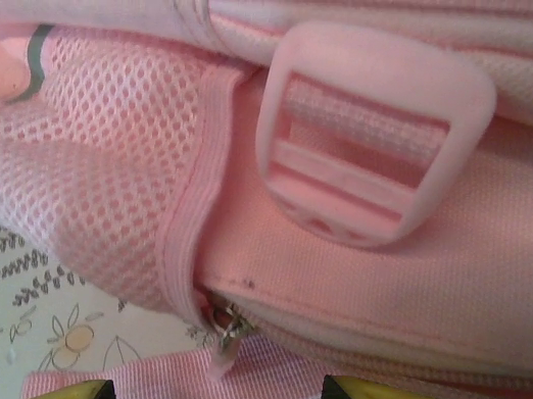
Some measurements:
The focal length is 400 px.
If the gripper is at the image centre, which way, right or left, must it move in the image to reach the pink plastic buckle? Right.
Between saying the pink plastic buckle is on the photo's right and saying it is on the photo's left, which is the mistake, the first or the second? The second.
